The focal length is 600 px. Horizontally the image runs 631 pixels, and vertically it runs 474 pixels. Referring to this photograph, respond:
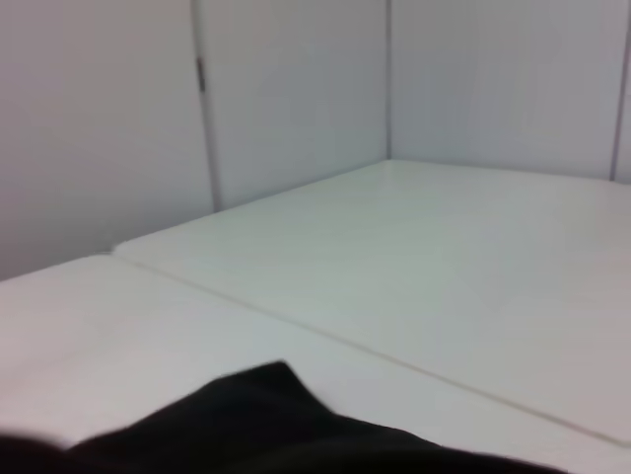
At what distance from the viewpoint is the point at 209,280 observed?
0.631 m

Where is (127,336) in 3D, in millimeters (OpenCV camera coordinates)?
(-167, 84, 519)

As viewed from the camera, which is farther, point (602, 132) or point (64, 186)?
point (602, 132)

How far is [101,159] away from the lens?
785mm

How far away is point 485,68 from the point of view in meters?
0.972

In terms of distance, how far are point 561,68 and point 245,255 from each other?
1.820 feet

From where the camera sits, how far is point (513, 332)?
0.480 metres

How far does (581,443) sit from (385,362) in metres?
0.144

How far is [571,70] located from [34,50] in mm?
725

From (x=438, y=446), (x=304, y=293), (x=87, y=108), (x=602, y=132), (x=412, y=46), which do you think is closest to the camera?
(x=438, y=446)

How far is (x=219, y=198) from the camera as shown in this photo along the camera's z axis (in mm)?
909

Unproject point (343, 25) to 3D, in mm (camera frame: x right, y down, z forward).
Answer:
(37, -353, 995)

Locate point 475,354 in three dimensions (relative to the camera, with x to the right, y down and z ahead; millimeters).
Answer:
(116, 87, 450)

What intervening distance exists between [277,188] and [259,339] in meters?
0.513

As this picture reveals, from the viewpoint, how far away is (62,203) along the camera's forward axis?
769 millimetres

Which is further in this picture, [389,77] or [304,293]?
[389,77]

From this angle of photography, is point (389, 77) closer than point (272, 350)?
No

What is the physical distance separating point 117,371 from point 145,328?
2.93 inches

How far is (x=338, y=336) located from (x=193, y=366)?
0.118 meters

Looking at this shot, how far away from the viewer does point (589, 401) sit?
385mm

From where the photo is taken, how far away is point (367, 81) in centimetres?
106.6

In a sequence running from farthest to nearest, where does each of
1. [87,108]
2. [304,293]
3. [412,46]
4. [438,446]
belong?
[412,46]
[87,108]
[304,293]
[438,446]

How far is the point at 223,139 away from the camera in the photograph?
2.919ft
